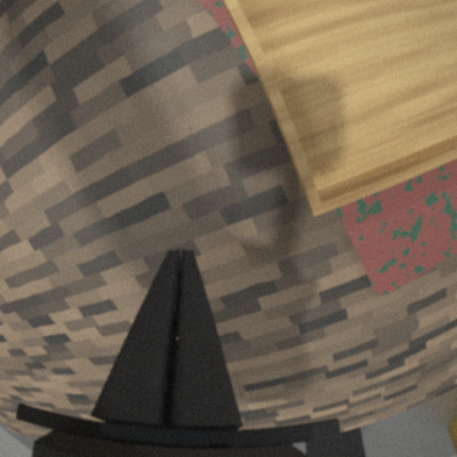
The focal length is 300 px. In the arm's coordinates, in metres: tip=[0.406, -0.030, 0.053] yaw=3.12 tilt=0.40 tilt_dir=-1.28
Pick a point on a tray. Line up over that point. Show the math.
Tray: pixel (387, 52)
Where the gripper would land: (197, 219)
Gap right in the picture: about 0.090 m
Gap up in the picture: about 0.093 m
Picture right, in the arm's axes = (cos(yaw), sin(yaw)) = (cos(3.12), sin(3.12)) = (-1.000, 0.022)
Picture up, in the arm's axes = (-sin(yaw), cos(yaw)) = (-0.022, -1.000)
Move = gap right * picture right + gap up * picture up = 0.090 * (-1.000, 0.022) + 0.093 * (-0.022, -1.000) = (-0.092, -0.091) m
Target = tip + move = (0.406, -0.030) + (-0.092, -0.091) = (0.314, -0.121) m
Distance to move = sqrt((-0.092)^2 + (-0.091)^2) = 0.129 m
Lined up already (within 0.02 m)? 0.129 >= 0.02, so no
